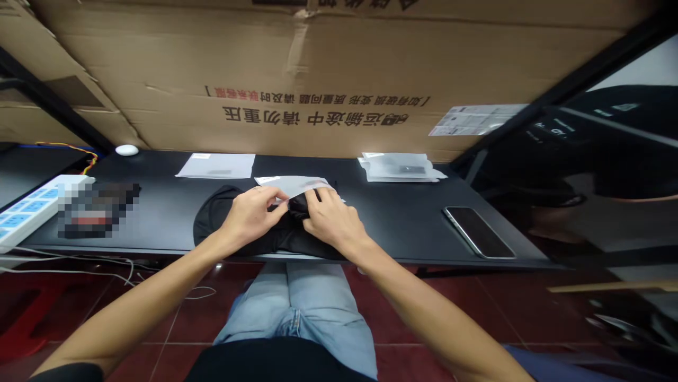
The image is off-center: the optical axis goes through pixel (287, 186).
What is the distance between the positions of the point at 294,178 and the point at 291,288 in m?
0.345

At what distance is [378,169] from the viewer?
1.566ft

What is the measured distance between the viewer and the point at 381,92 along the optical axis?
14.85 inches

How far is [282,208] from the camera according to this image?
301 mm

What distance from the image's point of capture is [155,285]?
0.231m

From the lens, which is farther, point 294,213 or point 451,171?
point 451,171

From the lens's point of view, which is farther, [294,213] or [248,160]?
[248,160]

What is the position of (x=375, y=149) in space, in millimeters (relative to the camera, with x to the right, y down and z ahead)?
(286, -162, 552)

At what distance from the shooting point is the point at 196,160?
0.508m

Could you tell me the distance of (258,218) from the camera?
0.836 feet

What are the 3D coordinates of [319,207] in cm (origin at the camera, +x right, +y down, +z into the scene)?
(5.6, 4.6, 29.3)

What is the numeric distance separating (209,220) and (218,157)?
0.879 feet

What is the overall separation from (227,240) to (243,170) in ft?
0.959

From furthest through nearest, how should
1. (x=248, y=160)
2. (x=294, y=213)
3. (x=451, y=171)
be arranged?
(x=451, y=171)
(x=248, y=160)
(x=294, y=213)

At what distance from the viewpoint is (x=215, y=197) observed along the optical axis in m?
0.404

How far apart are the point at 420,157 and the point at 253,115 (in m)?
0.522

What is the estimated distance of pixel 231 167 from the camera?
0.491 m

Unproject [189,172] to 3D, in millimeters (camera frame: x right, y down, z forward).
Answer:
(-271, -55, 468)

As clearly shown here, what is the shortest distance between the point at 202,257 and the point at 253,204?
0.124m

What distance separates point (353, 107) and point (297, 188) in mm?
296

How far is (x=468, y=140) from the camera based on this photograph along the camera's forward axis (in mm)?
515

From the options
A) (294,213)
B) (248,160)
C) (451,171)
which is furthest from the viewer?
(451,171)
